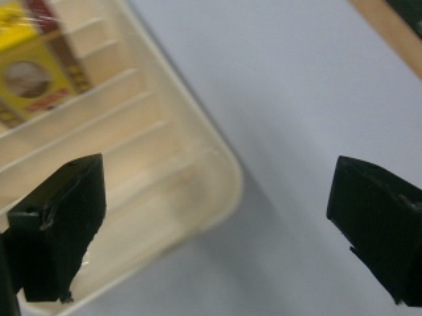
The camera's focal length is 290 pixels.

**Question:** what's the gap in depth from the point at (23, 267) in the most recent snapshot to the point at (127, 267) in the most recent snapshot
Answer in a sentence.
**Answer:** That's about 15.2 cm.

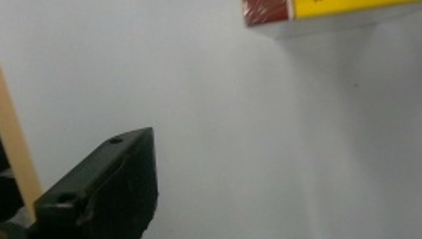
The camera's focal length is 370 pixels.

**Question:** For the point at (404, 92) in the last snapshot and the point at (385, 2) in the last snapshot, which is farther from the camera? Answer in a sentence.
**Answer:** The point at (404, 92) in the last snapshot sits farther back.

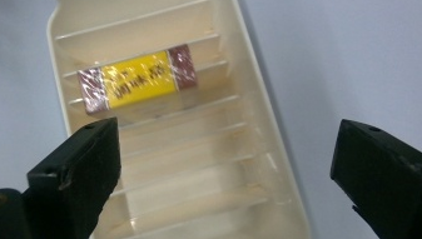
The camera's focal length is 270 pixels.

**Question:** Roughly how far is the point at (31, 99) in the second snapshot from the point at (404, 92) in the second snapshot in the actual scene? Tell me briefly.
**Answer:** 22.5 cm or so.

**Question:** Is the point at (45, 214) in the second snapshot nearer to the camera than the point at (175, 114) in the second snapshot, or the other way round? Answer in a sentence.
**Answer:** The point at (45, 214) in the second snapshot is nearer the lens.

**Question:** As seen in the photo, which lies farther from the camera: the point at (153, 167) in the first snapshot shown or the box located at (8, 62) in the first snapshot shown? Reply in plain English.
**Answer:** The point at (153, 167) in the first snapshot shown, I'd say.

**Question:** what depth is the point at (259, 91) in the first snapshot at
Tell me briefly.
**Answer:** Estimated at 27.7 cm.

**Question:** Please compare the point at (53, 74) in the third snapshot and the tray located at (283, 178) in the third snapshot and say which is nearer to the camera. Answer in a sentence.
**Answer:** The tray located at (283, 178) in the third snapshot is closest.

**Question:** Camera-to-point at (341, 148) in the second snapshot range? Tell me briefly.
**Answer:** Maybe 20.9 cm.

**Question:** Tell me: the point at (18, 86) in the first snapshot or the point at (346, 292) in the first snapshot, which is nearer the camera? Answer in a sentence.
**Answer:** It's the point at (18, 86) in the first snapshot.

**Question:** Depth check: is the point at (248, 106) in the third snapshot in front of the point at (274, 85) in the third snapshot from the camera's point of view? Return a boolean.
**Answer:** True

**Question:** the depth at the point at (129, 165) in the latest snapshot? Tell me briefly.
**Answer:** 24.9 cm, roughly.

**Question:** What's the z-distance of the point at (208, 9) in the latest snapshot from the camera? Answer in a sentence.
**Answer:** It's 21.9 cm away.

